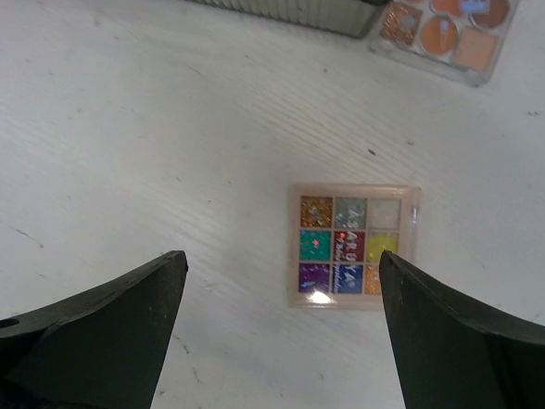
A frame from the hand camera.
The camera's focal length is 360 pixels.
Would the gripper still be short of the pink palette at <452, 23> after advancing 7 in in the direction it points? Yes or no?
No.

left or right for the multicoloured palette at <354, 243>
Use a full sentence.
Relative to the gripper, the multicoloured palette at <354, 243> is on the right.

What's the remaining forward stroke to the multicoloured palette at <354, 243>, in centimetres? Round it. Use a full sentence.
The approach-axis offset between the TCP and the multicoloured palette at <354, 243> is 4 cm.

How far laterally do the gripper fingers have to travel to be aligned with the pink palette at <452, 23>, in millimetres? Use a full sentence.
Lining my fingers up with the pink palette at <452, 23> takes a sideways move of 88 mm to the right.

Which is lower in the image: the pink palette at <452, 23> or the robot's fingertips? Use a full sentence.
The robot's fingertips are lower in the image.

